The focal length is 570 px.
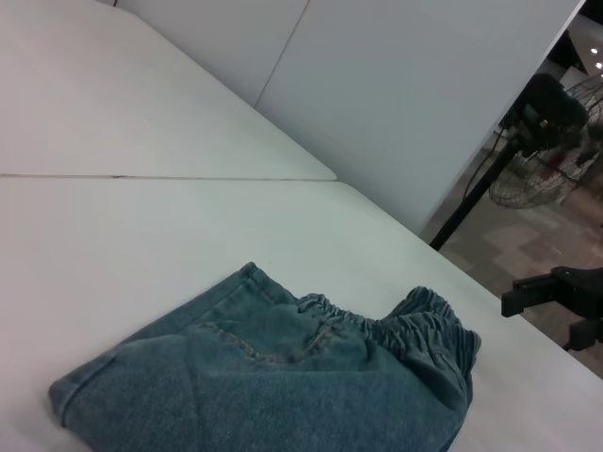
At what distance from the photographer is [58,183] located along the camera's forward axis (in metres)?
0.471

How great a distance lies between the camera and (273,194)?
2.312 feet

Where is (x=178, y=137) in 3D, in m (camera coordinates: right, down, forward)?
(-0.142, -0.112, 0.701)

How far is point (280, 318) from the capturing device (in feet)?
1.484

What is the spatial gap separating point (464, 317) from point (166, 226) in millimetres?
376

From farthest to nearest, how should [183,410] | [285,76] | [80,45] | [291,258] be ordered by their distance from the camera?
1. [285,76]
2. [80,45]
3. [291,258]
4. [183,410]

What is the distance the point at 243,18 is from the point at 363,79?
0.266 m

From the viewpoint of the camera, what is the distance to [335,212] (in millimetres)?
766

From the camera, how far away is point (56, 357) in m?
0.317

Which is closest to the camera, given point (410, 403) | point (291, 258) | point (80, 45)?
point (410, 403)

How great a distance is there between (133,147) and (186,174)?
0.061 metres

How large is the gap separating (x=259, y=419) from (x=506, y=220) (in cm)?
366.1

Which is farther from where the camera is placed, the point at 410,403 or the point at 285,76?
the point at 285,76

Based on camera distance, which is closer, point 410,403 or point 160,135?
point 410,403

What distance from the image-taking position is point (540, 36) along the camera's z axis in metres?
0.787

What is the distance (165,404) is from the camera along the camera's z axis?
317 millimetres

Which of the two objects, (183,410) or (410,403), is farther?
(410,403)

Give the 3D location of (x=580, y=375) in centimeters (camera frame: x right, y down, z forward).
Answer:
(35.7, 18.4, 72.4)

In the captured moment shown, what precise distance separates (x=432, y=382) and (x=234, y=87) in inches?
30.11

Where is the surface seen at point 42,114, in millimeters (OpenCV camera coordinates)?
(-244, -111, 562)

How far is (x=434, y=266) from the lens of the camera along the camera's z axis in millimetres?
788

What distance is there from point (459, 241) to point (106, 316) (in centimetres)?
270.6

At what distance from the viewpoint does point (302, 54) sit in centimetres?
98.3
